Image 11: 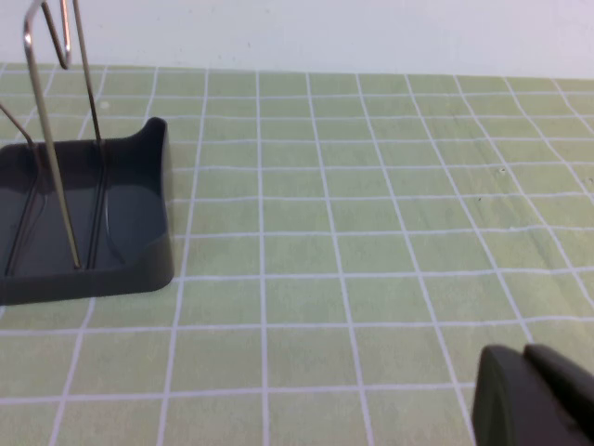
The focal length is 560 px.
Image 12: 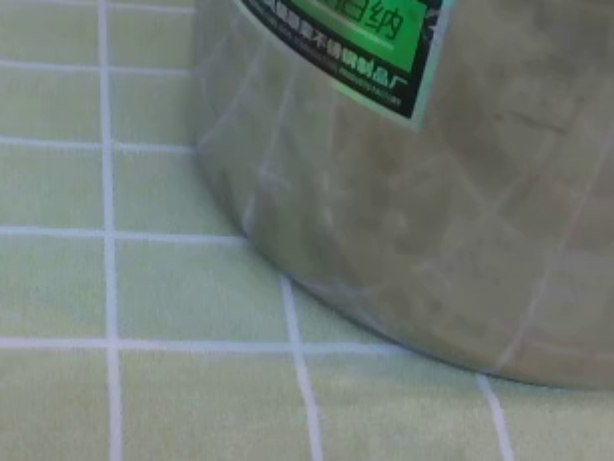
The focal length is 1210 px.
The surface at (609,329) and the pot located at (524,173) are 2 inches apart.
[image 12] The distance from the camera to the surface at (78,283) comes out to 13 inches.
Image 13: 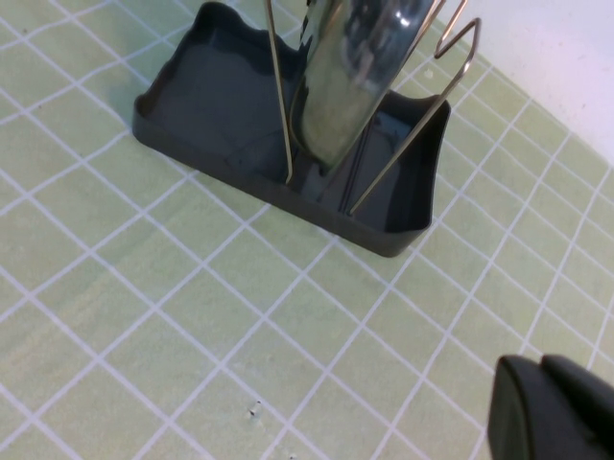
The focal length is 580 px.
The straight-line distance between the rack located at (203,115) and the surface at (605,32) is 14 inches.
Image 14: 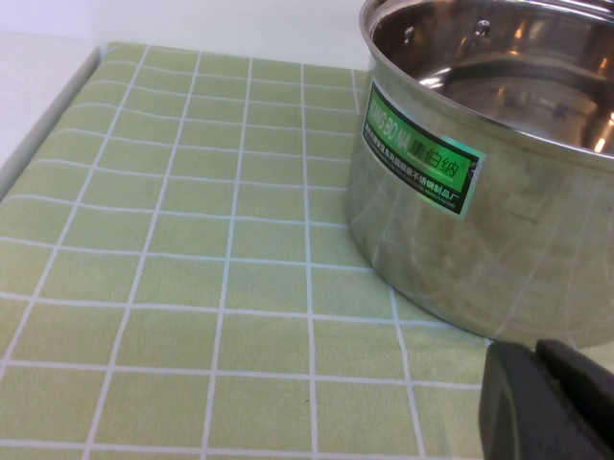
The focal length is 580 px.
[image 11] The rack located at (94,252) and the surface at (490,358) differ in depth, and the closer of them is the surface at (490,358).
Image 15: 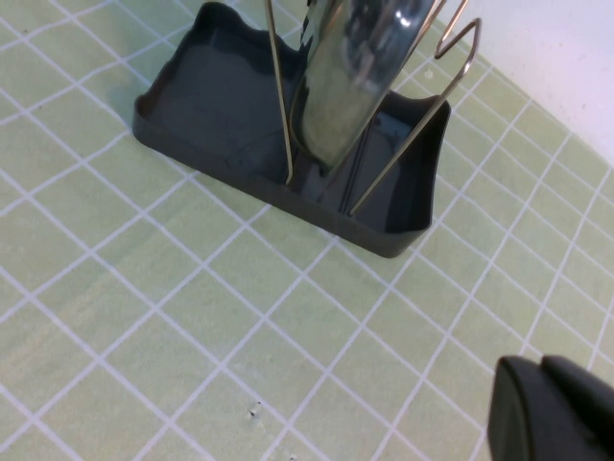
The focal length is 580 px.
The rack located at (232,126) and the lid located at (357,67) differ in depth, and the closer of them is the lid.
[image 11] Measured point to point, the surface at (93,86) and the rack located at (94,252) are 9 inches apart.
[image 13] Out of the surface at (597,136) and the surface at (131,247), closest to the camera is the surface at (131,247).
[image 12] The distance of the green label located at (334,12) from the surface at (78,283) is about 4 inches.
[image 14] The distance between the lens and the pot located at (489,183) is 11 inches.
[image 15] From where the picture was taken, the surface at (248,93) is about 17 inches away.
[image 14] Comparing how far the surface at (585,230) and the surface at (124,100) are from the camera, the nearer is the surface at (585,230).
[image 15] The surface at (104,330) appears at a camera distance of 12 inches.
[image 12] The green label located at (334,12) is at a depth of 11 inches.
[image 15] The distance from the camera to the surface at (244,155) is 16 inches.
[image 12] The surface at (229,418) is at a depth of 12 inches.
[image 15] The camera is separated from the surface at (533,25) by 21 inches.
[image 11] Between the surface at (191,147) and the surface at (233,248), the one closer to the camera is the surface at (233,248).
